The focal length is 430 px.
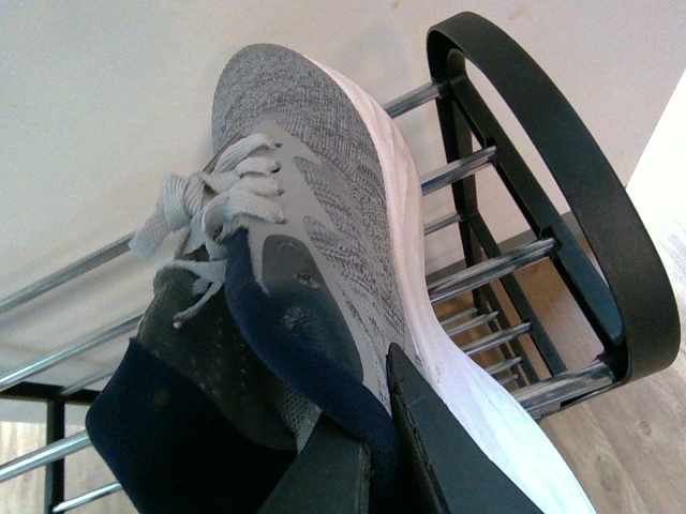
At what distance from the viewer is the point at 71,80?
0.227 m

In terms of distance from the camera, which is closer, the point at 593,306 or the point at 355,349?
the point at 355,349

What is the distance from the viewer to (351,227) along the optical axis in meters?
0.110

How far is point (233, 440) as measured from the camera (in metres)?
0.107

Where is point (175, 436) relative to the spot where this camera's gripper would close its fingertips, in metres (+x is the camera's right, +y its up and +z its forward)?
(-0.049, -0.020, 0.004)

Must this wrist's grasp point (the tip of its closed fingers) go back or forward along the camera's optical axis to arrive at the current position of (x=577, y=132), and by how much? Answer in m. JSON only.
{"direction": "forward", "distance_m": 0.048}

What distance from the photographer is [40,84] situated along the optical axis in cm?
22.3

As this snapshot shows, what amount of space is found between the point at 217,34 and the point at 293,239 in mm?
191

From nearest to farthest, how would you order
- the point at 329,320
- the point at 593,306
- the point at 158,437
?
1. the point at 329,320
2. the point at 158,437
3. the point at 593,306

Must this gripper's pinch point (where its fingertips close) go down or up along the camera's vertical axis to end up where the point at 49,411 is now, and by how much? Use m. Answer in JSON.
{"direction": "down", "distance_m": 0.131}

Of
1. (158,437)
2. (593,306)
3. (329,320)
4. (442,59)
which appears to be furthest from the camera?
(442,59)

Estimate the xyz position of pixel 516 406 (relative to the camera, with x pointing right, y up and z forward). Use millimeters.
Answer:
(55, -46, 136)

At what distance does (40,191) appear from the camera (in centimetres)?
27.8

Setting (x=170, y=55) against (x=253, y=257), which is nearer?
(x=253, y=257)

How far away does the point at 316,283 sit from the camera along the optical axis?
82 mm

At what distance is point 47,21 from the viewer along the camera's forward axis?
201mm

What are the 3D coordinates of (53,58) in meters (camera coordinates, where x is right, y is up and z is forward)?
(-0.147, 0.104, 0.215)

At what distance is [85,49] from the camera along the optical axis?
0.216m

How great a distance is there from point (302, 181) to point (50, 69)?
193 mm

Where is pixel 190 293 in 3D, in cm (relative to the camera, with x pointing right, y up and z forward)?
(-3.9, -0.8, 10.8)

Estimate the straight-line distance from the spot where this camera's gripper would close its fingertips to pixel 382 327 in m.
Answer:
0.008

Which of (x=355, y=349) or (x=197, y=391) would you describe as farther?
(x=197, y=391)

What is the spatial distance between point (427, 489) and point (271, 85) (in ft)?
0.498

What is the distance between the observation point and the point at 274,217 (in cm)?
9.3

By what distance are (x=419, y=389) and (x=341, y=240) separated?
0.039 metres

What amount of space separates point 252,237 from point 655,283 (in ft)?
0.443

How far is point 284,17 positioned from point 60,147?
0.156 meters
